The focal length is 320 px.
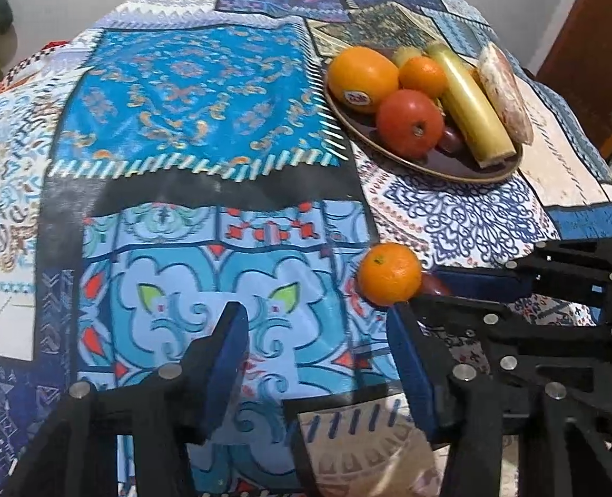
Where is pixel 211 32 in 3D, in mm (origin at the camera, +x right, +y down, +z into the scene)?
(-115, -252, 310)

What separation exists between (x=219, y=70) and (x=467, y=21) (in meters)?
0.503

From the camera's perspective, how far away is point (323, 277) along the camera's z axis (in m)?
0.177

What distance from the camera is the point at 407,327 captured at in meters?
0.100

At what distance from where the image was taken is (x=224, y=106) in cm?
23.1

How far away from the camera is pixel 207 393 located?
0.075m

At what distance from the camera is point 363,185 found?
213mm

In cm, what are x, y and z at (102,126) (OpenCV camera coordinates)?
(-14.8, -8.5, 18.8)

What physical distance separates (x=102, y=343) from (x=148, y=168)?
113mm

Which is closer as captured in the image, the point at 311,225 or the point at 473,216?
the point at 311,225

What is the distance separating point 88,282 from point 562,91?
2.371 m

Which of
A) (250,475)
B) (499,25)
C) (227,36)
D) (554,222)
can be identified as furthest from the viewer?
(499,25)

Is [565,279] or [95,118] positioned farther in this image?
[95,118]

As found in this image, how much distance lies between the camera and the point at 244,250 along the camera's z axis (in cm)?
17.7

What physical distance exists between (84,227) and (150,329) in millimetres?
87

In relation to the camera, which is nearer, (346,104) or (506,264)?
(506,264)

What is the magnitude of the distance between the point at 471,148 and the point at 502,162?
4.0cm

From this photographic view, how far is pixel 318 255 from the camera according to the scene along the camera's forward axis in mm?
183

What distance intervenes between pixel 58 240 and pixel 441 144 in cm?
28.9

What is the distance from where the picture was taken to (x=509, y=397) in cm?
6.6

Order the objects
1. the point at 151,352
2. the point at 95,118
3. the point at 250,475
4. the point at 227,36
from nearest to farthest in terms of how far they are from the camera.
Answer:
1. the point at 250,475
2. the point at 151,352
3. the point at 95,118
4. the point at 227,36

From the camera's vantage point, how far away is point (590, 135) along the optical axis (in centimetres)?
127.8

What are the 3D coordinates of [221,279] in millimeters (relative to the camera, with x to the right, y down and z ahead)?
(-43, 16, 162)
